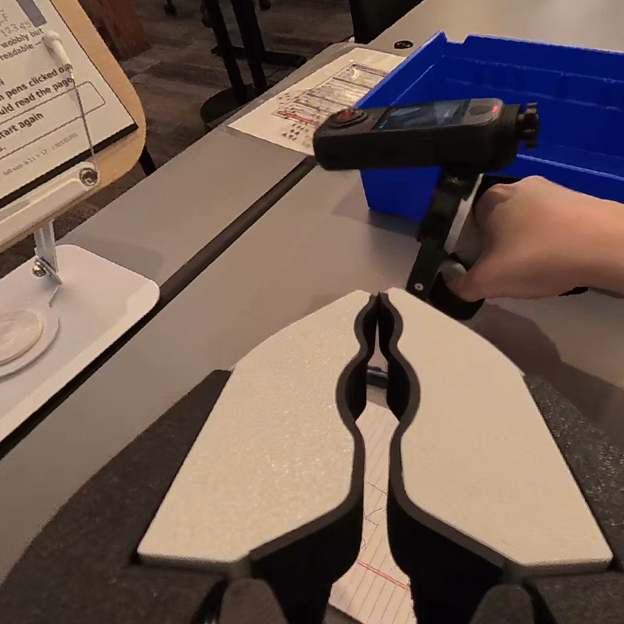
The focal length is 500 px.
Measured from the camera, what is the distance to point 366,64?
763mm

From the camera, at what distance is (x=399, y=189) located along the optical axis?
1.545 feet

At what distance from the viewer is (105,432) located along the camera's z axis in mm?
394

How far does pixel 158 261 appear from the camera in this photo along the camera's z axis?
1.718 ft

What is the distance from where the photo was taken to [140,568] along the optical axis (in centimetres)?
6.6

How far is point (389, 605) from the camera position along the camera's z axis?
272 mm

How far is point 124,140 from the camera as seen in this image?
40.1 cm
